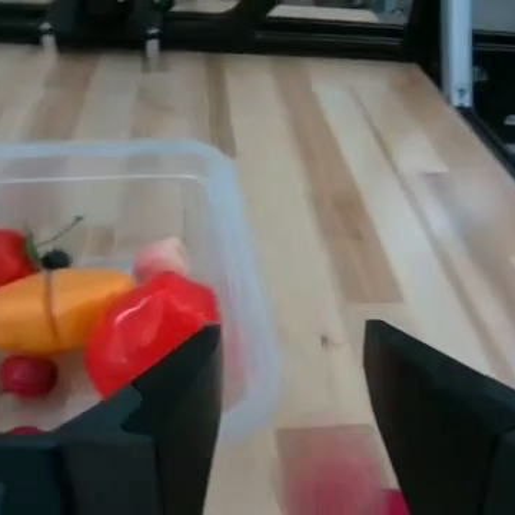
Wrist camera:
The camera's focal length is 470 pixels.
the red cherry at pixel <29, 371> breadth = 2.2 cm
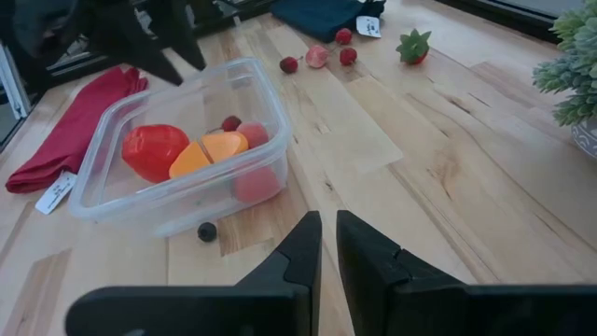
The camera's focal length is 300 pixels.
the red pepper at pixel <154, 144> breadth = 5.1 cm
